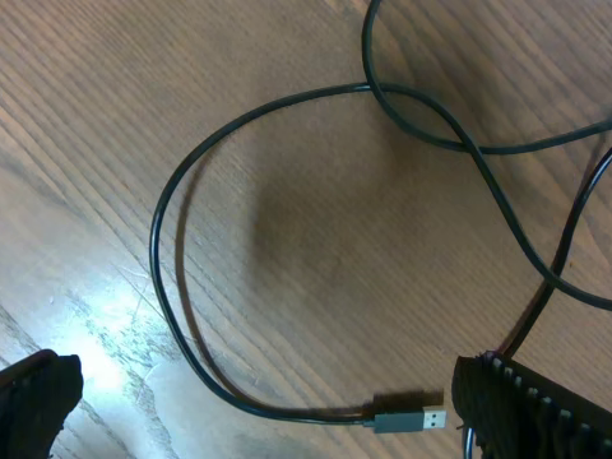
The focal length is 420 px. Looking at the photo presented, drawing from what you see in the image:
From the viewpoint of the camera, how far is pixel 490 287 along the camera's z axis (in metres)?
0.250

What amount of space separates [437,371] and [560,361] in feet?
0.246

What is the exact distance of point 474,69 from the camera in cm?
24.9

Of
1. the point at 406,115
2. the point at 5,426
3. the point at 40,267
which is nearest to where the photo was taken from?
the point at 5,426

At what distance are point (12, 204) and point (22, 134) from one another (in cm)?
3.9

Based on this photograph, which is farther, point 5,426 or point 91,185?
point 91,185

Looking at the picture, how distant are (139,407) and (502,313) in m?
0.214

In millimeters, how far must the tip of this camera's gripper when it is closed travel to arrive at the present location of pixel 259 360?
141

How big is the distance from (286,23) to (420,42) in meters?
0.078

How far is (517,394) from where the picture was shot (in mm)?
82

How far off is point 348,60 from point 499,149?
0.102 metres

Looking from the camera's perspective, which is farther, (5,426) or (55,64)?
(55,64)

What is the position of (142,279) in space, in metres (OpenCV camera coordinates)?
(-0.090, 0.028, 0.220)

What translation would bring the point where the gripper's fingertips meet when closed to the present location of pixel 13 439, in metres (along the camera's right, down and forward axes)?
(-0.047, 0.006, -0.021)

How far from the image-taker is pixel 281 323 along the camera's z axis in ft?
0.759

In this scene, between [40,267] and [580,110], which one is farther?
[580,110]

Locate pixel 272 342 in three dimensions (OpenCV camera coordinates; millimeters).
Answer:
(-19, 63, 231)

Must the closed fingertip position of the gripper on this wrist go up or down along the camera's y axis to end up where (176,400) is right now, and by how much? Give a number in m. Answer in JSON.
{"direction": "down", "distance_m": 0.061}

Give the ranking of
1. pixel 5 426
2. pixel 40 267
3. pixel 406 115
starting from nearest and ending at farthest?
pixel 5 426, pixel 40 267, pixel 406 115

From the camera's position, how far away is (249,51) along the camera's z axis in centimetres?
23.0

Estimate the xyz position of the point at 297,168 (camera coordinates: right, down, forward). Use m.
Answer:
(-0.005, -0.034, 0.234)

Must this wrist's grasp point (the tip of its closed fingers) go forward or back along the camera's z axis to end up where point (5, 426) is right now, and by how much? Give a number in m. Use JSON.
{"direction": "back", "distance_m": 0.025}

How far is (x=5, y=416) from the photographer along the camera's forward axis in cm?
7.0

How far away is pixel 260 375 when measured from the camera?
22.9 cm

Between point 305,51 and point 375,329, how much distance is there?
0.163m

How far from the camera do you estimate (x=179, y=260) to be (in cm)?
22.3

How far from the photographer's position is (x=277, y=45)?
0.233 metres
